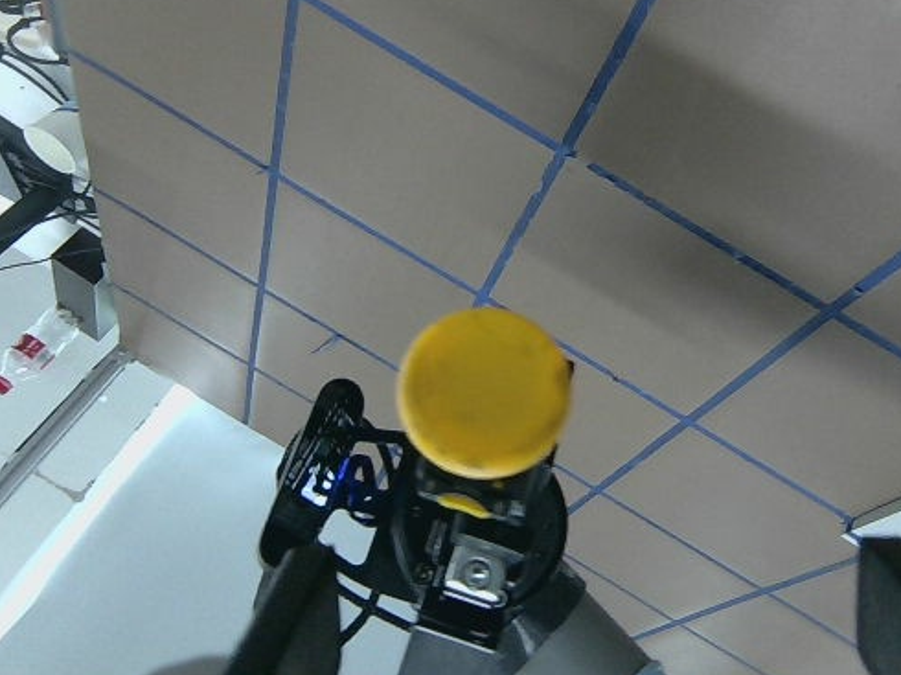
range to the yellow cap from gripper tips:
16 cm
